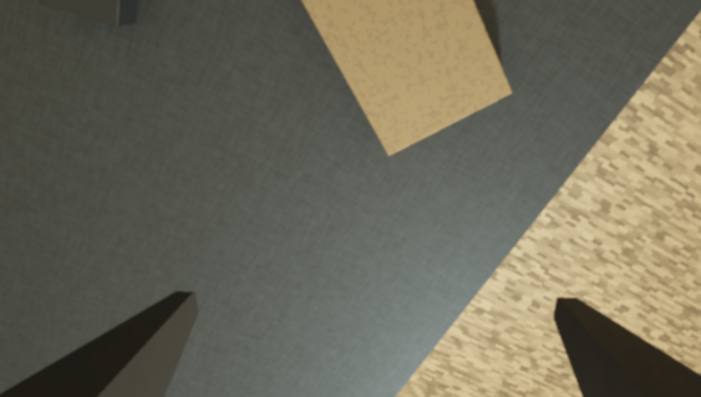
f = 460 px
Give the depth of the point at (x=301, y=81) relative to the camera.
13.2 in, roughly.
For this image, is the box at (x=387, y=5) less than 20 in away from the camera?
Yes
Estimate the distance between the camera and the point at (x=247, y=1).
That's 12.4 in.
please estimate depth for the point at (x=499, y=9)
About 12.1 in from the camera.
